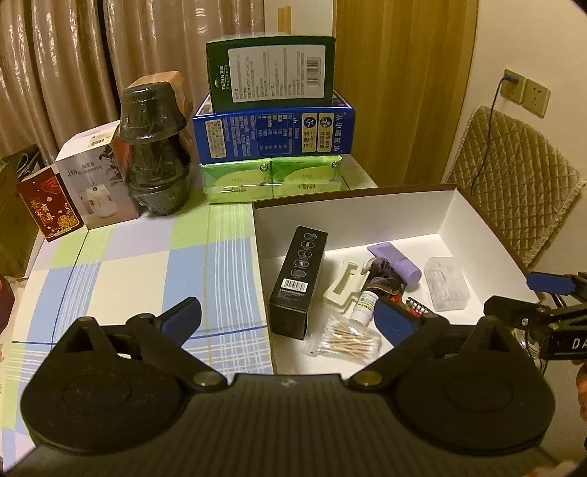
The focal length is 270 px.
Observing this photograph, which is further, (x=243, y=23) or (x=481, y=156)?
(x=243, y=23)

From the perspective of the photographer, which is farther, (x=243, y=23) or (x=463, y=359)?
(x=243, y=23)

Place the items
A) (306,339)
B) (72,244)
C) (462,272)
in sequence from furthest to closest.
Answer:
(72,244), (462,272), (306,339)

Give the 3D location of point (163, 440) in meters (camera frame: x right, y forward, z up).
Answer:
(-0.024, 0.038, -0.040)

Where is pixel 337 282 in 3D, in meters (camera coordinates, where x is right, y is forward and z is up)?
(0.067, 0.364, -0.064)

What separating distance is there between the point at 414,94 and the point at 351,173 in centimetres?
33.5

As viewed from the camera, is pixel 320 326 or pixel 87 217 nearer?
pixel 320 326

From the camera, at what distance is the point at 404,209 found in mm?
404

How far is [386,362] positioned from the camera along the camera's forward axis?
6.5 cm

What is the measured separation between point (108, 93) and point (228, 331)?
1.34m

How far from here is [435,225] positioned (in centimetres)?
44.6

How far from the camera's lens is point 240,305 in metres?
0.37

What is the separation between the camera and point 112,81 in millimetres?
1005

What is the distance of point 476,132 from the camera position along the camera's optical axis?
63.3 cm

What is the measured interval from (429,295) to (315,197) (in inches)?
9.04

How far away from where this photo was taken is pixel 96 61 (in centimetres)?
86.9

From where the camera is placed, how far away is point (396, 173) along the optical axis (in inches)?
32.79

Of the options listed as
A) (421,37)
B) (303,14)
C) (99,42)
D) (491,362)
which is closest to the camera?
(491,362)

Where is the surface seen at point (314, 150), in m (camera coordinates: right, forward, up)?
(0.048, 0.471, 0.149)

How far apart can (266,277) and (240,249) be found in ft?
0.25

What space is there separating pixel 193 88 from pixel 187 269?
1147 millimetres

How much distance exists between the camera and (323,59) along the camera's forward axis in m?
0.36

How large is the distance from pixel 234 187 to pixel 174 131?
0.15m
